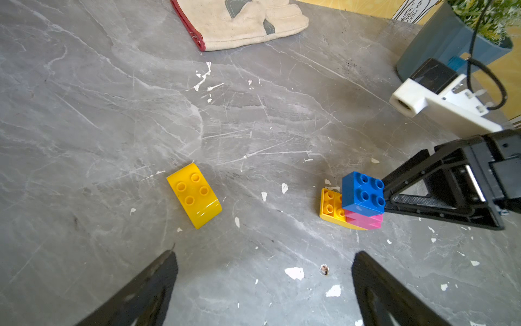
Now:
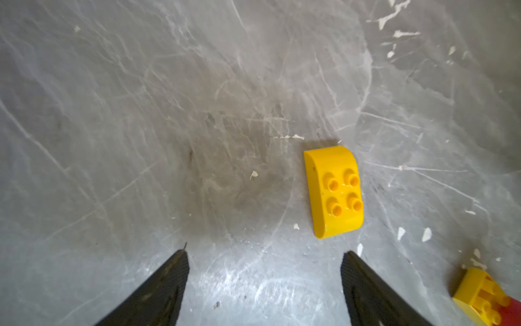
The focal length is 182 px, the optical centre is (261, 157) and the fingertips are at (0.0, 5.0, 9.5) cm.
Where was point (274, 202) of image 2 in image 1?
[155, 221]
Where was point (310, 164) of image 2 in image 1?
[169, 183]
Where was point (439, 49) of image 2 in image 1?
[241, 85]
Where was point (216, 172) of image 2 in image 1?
[100, 223]
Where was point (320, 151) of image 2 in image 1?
[175, 172]
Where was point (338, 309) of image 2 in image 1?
[238, 272]
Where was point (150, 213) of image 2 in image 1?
[47, 278]
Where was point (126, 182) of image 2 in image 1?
[21, 265]
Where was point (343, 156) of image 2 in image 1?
[188, 167]
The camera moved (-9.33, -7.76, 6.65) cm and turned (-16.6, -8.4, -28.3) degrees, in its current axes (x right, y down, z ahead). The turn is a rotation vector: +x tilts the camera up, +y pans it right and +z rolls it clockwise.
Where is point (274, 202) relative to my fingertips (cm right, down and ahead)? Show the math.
Same point in image 1: (155, 221)
Lens distortion: small
With the camera's turn undone = (155, 221) rotated by (16.6, 8.4, 28.3) degrees = (185, 120)
Disparity in x = 185 - 274 = -89 px
Pixels from centre = 185 - 261 = -76 px
Depth = (focal length · move right - pixels from centre · move ahead) / disparity = (182 · (-9.33) - (-76) · 6.65) / (-89) = (-1698.06 - (-505.4)) / (-89) = -1192.66 / (-89) = 13.4 cm
Right of the camera ≈ 0.9 cm
Down from the camera ≈ 3.1 cm
From the fingertips = (right, down, depth) - fingertips = (0.9, 3.1, 13.4) - (0.0, 5.0, 9.5) = (0.9, -1.9, 3.9) cm
Is that point where the fingertips would close? no
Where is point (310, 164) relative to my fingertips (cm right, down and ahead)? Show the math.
Same point in image 1: (169, 183)
Lens distortion: small
With the camera's turn undone = (169, 183) rotated by (16.6, 8.4, 28.3) degrees = (209, 93)
Disparity in x = 209 - 310 = -101 px
Pixels from centre = 209 - 261 = -52 px
Depth = (focal length · move right - pixels from centre · move ahead) / disparity = (182 · (-9.33) - (-52) · 6.65) / (-101) = (-1698.06 - (-345.8)) / (-101) = -1352.26 / (-101) = 13.4 cm
Right of the camera = (x - centre x) · depth / focal length = (310 - 261) · 13.4 / 182 = 3.6 cm
Down from the camera = (y - centre y) · depth / focal length = (164 - 157) · 13.4 / 182 = 0.5 cm
From the fingertips = (right, down, depth) - fingertips = (3.6, 0.5, 13.4) - (0.0, 5.0, 9.5) = (3.6, -4.5, 3.9) cm
Is that point where the fingertips would close? no
